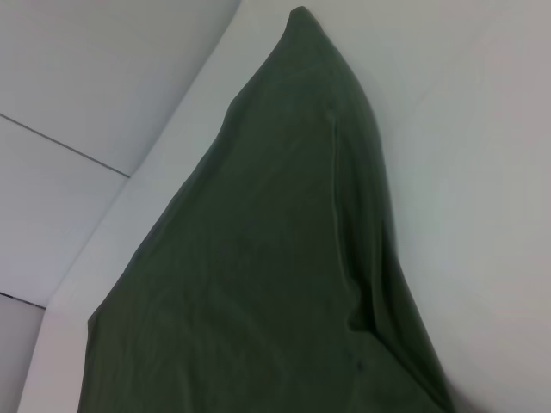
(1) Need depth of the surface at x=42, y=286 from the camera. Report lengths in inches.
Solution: about 45.4 inches
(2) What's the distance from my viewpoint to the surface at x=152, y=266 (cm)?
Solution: about 65.0 centimetres
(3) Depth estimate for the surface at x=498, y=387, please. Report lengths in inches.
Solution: about 8.0 inches
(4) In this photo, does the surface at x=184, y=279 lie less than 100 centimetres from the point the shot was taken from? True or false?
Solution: true
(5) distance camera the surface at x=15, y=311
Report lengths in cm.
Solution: about 114.7 centimetres
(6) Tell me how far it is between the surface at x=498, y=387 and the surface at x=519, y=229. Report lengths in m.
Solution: about 0.068 metres
